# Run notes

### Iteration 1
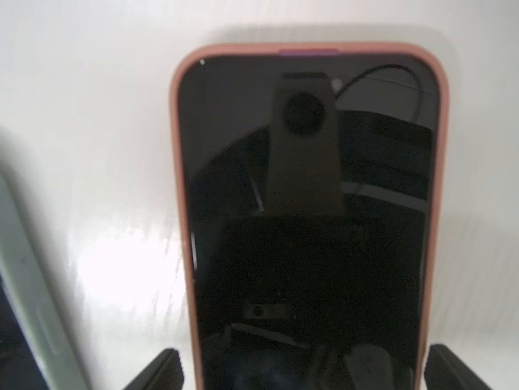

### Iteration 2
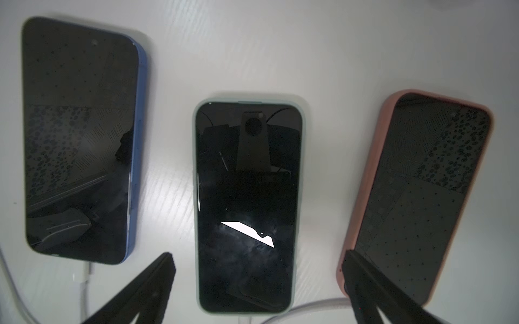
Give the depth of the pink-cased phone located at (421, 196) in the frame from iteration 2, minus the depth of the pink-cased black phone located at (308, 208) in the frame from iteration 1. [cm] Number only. 4.3
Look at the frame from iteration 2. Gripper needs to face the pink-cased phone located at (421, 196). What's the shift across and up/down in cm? right: 11.8, up: 0.6
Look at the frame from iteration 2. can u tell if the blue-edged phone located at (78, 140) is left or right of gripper left
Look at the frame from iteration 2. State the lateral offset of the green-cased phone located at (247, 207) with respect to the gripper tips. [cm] left: 0.8
